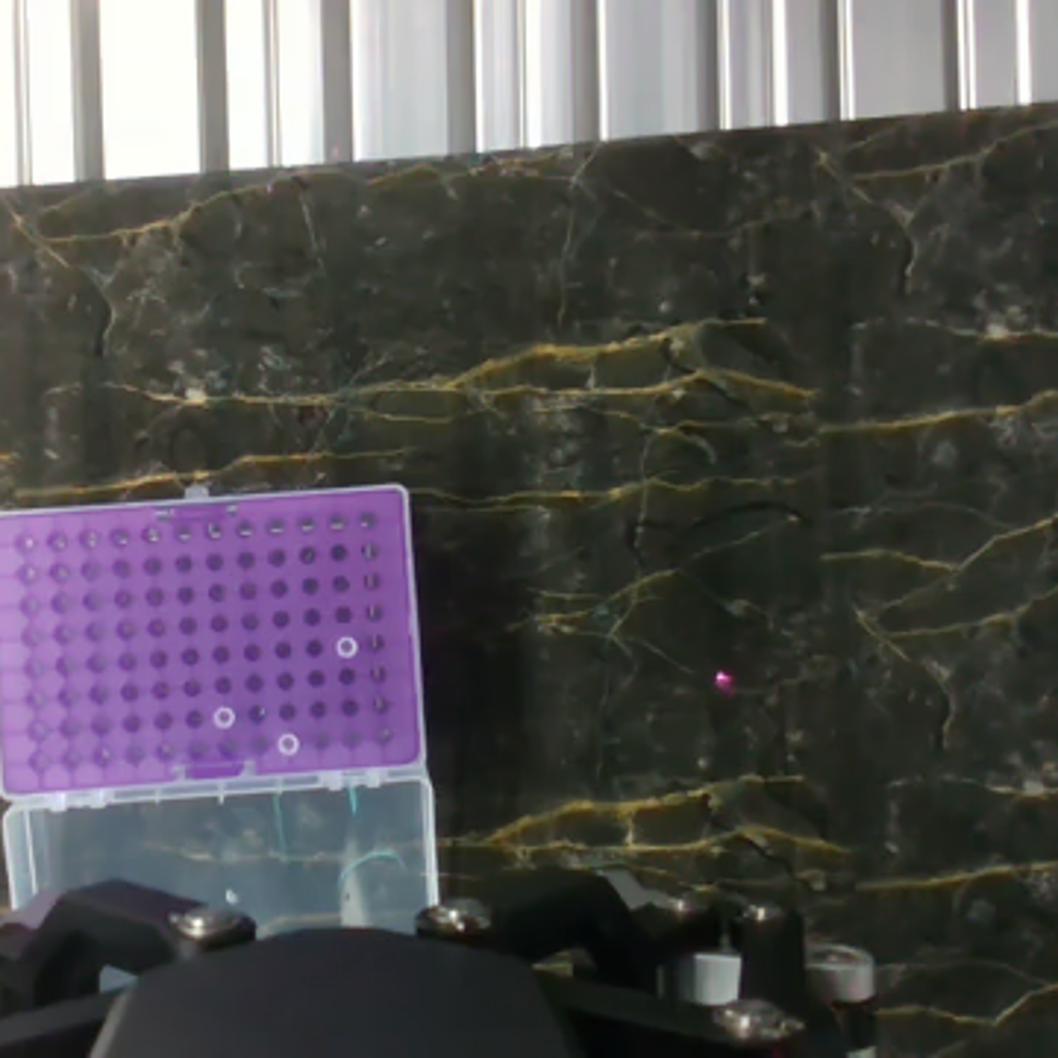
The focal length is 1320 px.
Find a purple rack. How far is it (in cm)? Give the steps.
Pixel: (204, 618)
Endpoints: (192, 499), (211, 778)
Apparent span = √((211 - 192)² + (778 - 499)²) = 280 px
Actual span ≈ 8.0 cm
Depth = focal length · actual span / apparent span = 1320 · 8.0 / 280 = 37.7 cm
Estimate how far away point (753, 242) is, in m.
0.428
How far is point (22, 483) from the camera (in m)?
0.423
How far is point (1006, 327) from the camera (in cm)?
42.9
